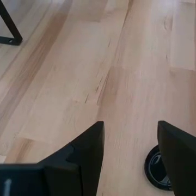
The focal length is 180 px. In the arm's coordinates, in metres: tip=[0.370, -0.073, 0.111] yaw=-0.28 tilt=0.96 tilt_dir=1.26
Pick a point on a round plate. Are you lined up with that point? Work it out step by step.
Round plate: pixel (157, 168)
Where the gripper would land if lowered vertically: (122, 173)
Error right in the picture ≈ 0.038 m
Error up in the picture ≈ 0.004 m
Picture right, in the arm's axes = (cos(yaw), sin(yaw)) = (cos(-0.28), sin(-0.28)) = (0.961, -0.276)
Picture up, in the arm's axes = (-sin(yaw), cos(yaw)) = (0.276, 0.961)
Move = error right * picture right + error up * picture up = 0.038 * (0.961, -0.276) + 0.004 * (0.276, 0.961) = (0.038, -0.007) m
Goal = tip + move = (0.370, -0.073) + (0.038, -0.007) = (0.408, -0.080) m
Distance to move = sqrt(0.038^2 + (-0.007)^2) = 0.039 m
Lined up (within 0.02 m)? 0.039 >= 0.02, so no
